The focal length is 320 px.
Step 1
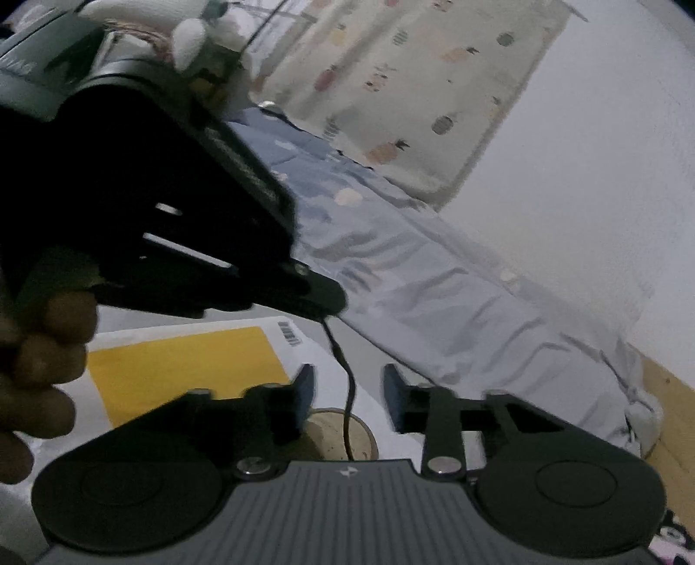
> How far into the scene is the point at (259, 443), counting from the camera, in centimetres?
6.4 cm
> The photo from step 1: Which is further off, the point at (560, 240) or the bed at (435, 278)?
the point at (560, 240)
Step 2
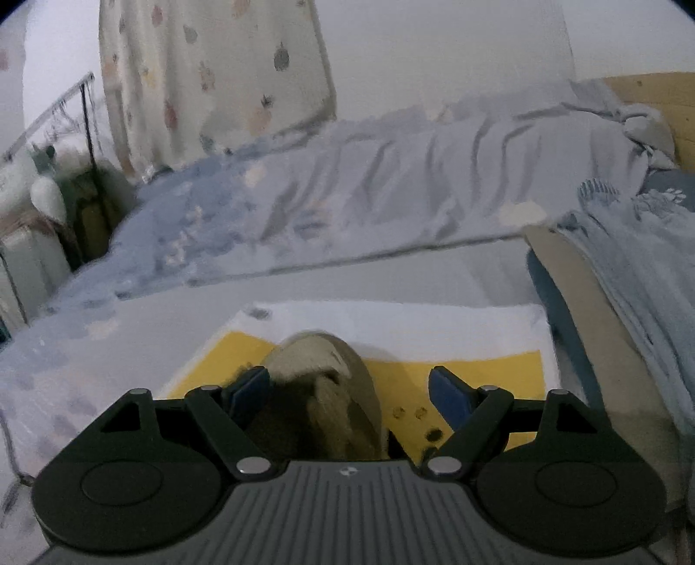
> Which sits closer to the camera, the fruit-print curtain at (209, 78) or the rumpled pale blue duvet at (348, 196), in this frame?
the rumpled pale blue duvet
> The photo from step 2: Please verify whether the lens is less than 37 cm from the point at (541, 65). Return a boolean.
false
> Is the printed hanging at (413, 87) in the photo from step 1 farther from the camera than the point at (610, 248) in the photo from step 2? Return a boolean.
true
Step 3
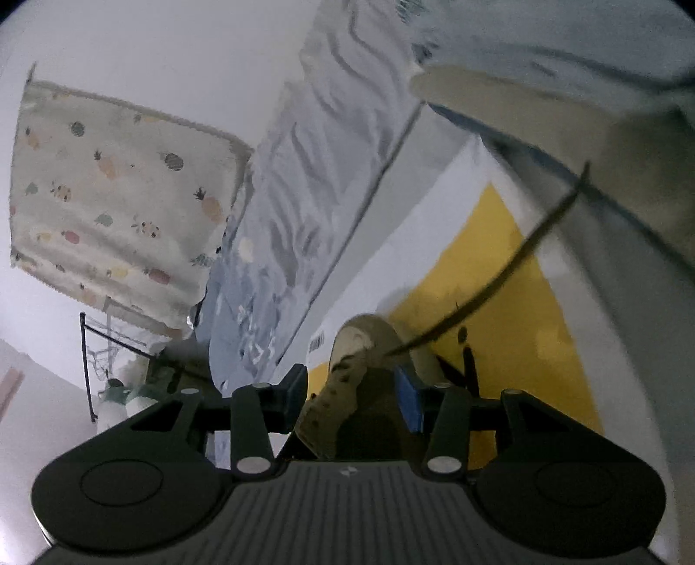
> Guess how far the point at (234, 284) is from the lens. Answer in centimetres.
105.4 cm
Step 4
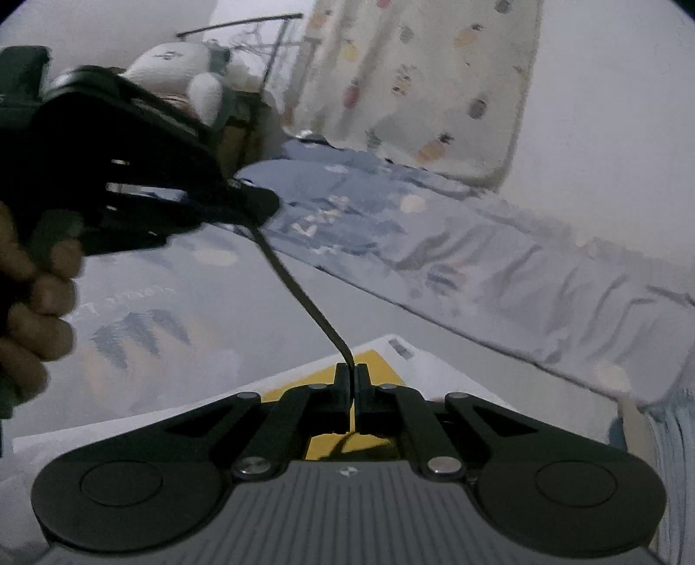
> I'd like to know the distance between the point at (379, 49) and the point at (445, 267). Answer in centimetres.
115.9 cm
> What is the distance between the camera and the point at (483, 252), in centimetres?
76.7 cm
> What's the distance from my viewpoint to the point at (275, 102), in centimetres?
147.4 cm
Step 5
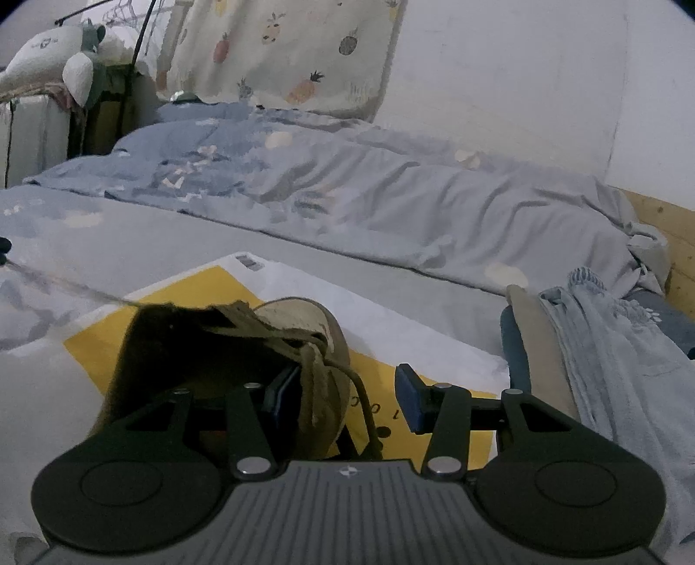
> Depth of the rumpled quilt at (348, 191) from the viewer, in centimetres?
74.5 cm
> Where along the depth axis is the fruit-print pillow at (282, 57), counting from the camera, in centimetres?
107.9 cm
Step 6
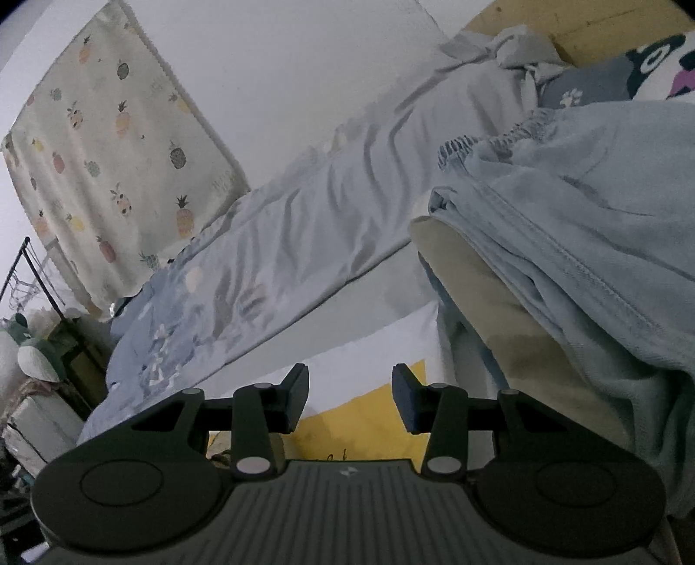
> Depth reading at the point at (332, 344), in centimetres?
40.4 cm
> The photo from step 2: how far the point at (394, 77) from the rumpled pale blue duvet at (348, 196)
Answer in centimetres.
71.7 cm
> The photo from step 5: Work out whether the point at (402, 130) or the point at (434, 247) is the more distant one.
the point at (402, 130)
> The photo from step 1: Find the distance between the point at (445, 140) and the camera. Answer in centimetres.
118.9 cm
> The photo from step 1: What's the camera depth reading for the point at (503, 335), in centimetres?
75.1 cm
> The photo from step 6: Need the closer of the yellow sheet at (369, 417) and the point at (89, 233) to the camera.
the yellow sheet at (369, 417)
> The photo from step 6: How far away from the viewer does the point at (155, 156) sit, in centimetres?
110.9 cm
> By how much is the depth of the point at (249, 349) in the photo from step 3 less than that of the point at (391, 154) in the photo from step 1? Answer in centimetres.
29.8 cm
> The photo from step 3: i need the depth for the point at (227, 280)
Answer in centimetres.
109.8 cm
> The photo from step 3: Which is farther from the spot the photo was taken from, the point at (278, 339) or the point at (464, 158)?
the point at (278, 339)
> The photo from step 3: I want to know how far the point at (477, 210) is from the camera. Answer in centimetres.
22.1 cm
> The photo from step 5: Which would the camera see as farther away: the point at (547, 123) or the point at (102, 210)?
the point at (547, 123)
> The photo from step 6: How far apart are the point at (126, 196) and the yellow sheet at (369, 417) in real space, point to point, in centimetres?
146.0 cm
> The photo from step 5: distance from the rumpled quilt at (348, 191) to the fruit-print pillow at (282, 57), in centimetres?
86.7 cm
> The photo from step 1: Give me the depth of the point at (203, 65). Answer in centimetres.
98.1 cm
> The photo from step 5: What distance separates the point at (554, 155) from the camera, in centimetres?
107.2 cm
